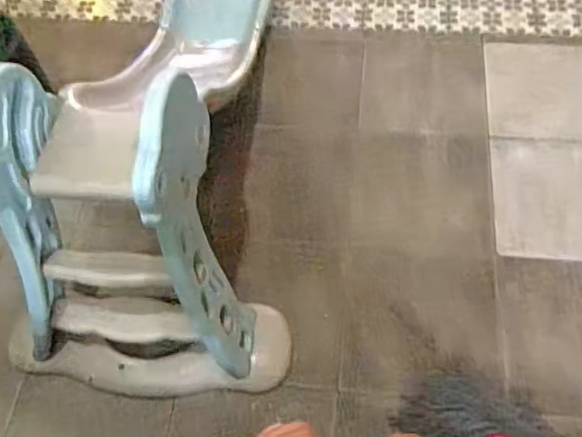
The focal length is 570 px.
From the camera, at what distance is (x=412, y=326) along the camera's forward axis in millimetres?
1477

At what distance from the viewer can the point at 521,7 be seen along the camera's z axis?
1.987 meters

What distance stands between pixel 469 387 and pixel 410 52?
108.7 centimetres

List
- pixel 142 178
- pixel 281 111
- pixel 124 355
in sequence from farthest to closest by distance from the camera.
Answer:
pixel 281 111 → pixel 124 355 → pixel 142 178

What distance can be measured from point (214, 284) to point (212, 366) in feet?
0.851

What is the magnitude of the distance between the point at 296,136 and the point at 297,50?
328 mm

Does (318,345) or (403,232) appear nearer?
(318,345)

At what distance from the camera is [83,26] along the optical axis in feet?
6.878

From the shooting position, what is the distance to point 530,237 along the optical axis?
1548 millimetres

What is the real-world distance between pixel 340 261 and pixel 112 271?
0.624 m

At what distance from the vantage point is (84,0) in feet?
7.082

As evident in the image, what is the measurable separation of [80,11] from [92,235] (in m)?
1.031

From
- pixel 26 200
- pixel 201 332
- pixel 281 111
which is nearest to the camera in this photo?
pixel 26 200

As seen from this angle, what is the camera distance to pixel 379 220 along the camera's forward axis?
1639 mm

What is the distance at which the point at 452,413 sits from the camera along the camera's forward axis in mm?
1339

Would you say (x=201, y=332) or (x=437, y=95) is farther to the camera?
(x=437, y=95)

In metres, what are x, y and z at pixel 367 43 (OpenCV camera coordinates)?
(0.253, -0.582, 1.870)

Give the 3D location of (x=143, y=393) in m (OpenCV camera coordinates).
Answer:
(-0.362, 0.432, 1.408)

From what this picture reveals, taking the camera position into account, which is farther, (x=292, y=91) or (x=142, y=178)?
(x=292, y=91)

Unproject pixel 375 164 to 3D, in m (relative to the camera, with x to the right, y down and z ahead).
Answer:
(0.254, -0.162, 1.709)

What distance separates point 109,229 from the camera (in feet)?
5.209

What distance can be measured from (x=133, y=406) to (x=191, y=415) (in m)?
0.150

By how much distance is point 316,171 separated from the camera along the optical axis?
171.1 cm
